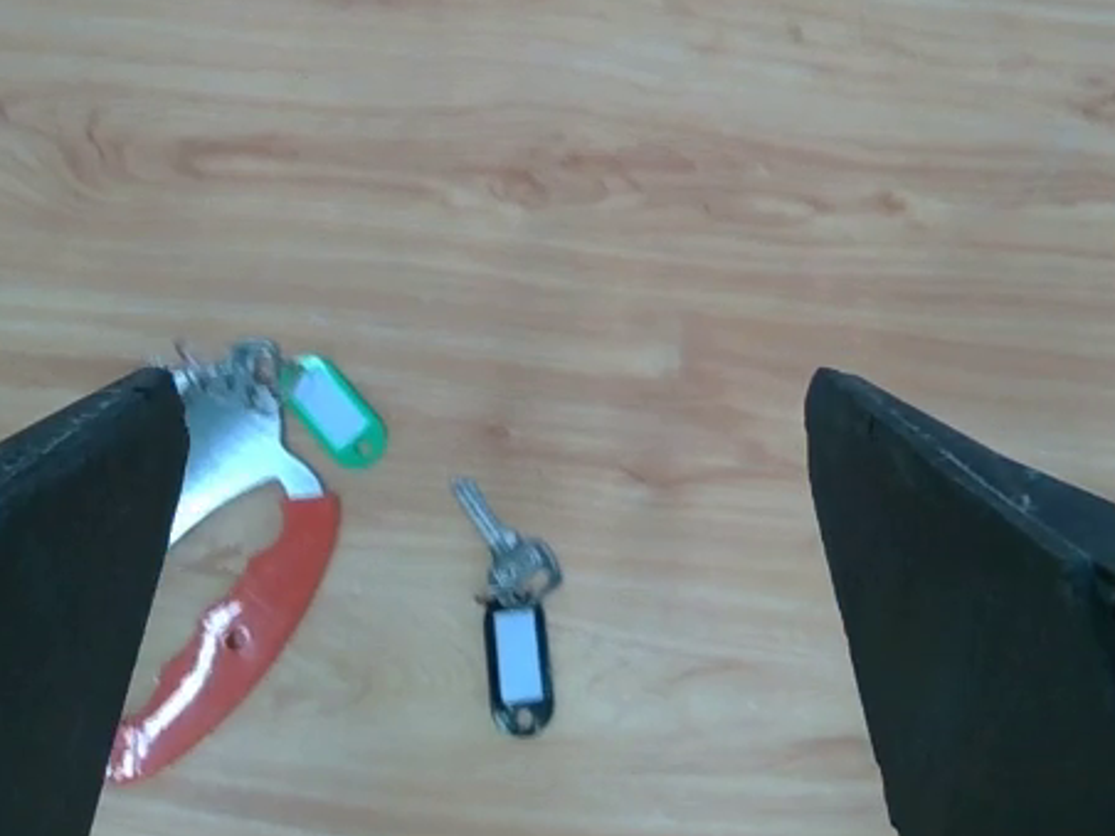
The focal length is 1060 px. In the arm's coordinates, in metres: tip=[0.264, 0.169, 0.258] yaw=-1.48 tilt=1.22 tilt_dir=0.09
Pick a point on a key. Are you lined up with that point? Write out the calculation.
Key: pixel (509, 585)
Spot straight below the gripper: (488, 553)
Error right in the picture ≈ 0.008 m
Error up in the picture ≈ -0.012 m
Picture right, in the arm's axes = (cos(yaw), sin(yaw)) = (cos(-1.48), sin(-1.48)) = (0.091, -0.996)
Picture up, in the arm's axes = (-sin(yaw), cos(yaw)) = (0.996, 0.091)
Move = error right × picture right + error up × picture up = 0.008 × (0.091, -0.996) + (-0.012) × (0.996, 0.091) = (-0.011, -0.009) m
Goal = tip + move = (0.264, 0.169) + (-0.011, -0.009) = (0.253, 0.160) m
Length of the move = √((-0.011)² + (-0.009)²) = 0.014 m
Lined up (within 0.02 m)? 0.014 < 0.02, so yes
